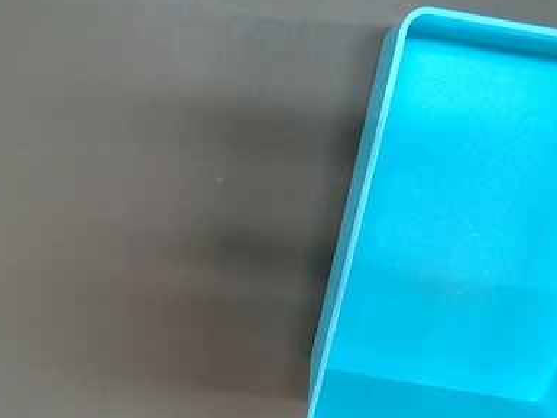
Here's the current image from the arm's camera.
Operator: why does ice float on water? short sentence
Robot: Ice is less dense than liquid water because water expands when it freezes.
Operator: camera to the surface at (213, 97) distance pls
(Unit: millimeters) Leave out the unit.
Robot: 445
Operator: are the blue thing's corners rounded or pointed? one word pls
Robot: Rounded
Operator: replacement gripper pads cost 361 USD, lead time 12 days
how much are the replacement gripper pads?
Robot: 361 USD
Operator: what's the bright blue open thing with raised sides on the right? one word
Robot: Tray
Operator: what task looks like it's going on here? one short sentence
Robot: No task is clearly under way, just an empty container sitting on a surface.
